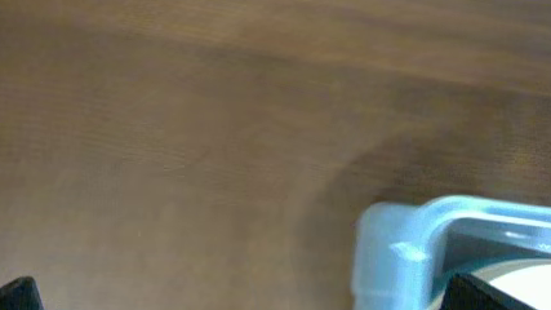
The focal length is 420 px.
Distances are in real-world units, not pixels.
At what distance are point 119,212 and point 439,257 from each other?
10.43 inches

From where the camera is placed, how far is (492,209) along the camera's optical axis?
0.729ft

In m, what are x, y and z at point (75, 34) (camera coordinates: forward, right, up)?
(0.330, -0.164, 0.099)

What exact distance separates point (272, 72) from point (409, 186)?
150 millimetres

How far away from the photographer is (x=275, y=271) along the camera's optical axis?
34.9cm

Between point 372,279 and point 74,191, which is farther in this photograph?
point 372,279

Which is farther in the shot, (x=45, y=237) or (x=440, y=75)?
(x=440, y=75)

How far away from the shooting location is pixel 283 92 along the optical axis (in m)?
0.350

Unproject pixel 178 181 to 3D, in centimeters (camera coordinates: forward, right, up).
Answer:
(34.0, -8.0, -2.2)

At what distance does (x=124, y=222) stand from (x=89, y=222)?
2.8 cm

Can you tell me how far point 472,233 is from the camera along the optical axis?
355mm

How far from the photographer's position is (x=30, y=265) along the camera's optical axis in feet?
1.069

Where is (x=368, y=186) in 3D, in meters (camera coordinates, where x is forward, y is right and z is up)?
(0.358, 0.077, -0.026)

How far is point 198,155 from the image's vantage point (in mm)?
341

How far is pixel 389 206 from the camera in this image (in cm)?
36.0

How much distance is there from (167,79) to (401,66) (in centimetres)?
19.8

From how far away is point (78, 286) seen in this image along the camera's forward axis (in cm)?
33.0

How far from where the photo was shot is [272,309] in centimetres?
34.8

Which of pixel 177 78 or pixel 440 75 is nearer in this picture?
pixel 177 78

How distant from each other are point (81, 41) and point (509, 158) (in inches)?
14.69

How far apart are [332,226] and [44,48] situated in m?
0.278
